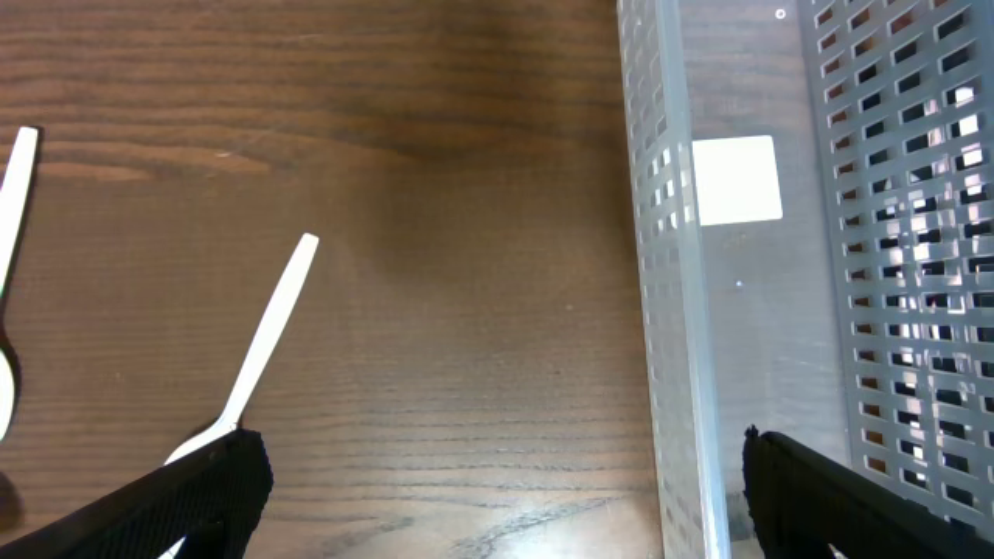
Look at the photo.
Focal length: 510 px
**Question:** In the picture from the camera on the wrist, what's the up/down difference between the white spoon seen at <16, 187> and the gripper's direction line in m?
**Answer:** 0.004 up

